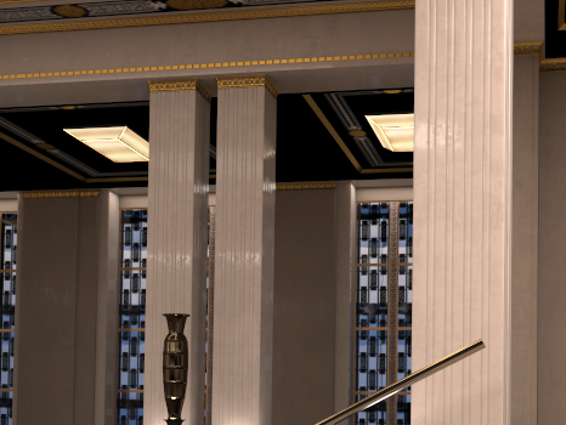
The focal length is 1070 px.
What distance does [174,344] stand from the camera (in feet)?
45.6

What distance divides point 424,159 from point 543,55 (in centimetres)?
693

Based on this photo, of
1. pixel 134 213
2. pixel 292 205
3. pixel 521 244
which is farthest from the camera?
pixel 134 213

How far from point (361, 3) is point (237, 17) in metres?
1.80

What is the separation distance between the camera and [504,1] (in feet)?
27.9

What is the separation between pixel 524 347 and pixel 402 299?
8.65 meters

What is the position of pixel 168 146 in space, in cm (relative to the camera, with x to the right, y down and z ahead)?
(-166, -94, 1600)

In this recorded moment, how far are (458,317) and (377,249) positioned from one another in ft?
47.2

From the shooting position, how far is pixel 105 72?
16.3 metres

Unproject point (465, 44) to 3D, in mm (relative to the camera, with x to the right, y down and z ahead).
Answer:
(1415, -1281, 8507)

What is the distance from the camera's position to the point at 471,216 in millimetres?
8226

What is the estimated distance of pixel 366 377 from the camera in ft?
72.1

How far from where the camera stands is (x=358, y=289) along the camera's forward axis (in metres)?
22.4

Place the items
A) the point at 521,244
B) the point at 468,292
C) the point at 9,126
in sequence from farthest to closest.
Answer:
the point at 9,126, the point at 521,244, the point at 468,292

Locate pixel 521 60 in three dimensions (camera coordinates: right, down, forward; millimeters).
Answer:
(3102, -1954, 14239)

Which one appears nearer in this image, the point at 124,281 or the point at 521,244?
the point at 521,244

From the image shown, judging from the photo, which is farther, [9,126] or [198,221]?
[9,126]

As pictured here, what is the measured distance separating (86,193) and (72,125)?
4447 millimetres

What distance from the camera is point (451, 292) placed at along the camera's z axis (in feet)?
26.7

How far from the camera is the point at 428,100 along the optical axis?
27.9ft

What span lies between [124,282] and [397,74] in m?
10.1

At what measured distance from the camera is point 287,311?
72.1ft

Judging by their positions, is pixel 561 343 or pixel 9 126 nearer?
pixel 561 343
